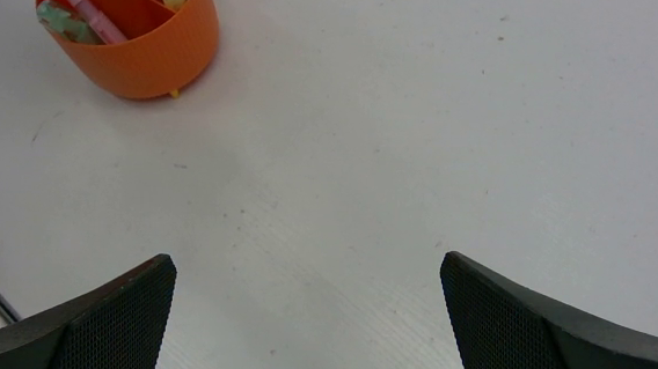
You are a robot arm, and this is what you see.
Is the pink-ended highlighter at (102, 26) to your left, gripper-wise?
Answer: Yes.
What distance along the pointing axis separates the jaws from the pink-ended highlighter at (102, 26), in cm? Number only.
Answer: 27
